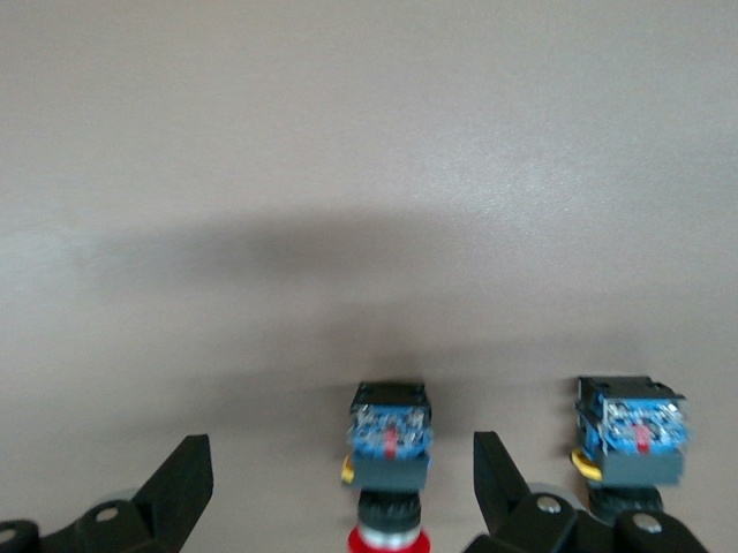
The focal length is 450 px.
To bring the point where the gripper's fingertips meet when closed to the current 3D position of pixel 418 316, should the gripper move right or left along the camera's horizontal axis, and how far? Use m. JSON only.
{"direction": "right", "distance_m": 0.032}

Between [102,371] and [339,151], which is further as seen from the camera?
[102,371]

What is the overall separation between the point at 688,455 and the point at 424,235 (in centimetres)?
16.2

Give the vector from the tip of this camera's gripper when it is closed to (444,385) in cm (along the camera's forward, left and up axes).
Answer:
(4.8, -4.5, 0.9)

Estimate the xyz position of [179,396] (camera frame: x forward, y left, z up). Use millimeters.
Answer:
(221, 96, -59)

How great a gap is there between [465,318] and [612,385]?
0.070 meters

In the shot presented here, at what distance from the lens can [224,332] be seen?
0.215 metres

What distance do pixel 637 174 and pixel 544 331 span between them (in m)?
0.079

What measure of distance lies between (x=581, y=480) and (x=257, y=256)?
0.188 m

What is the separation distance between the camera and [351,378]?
0.214 metres

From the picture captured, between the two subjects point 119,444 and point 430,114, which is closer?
point 430,114

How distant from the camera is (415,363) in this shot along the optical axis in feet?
0.693

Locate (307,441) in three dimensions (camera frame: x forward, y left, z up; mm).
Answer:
(220, 32, -81)

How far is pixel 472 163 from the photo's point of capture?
19.7 centimetres

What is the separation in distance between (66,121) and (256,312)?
4.94 inches

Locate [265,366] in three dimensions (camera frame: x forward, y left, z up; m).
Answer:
(0.216, 0.051, -0.043)

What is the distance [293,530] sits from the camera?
227 mm

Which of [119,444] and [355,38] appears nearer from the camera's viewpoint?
[355,38]

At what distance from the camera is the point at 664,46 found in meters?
0.185

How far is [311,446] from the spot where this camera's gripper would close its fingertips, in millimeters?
64

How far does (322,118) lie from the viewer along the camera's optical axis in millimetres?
198

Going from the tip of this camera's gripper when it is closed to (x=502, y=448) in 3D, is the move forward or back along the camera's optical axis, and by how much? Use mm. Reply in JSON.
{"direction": "back", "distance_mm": 31}

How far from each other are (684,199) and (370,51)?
151 mm

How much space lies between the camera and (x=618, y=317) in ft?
0.660

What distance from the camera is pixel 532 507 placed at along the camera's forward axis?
0.339ft
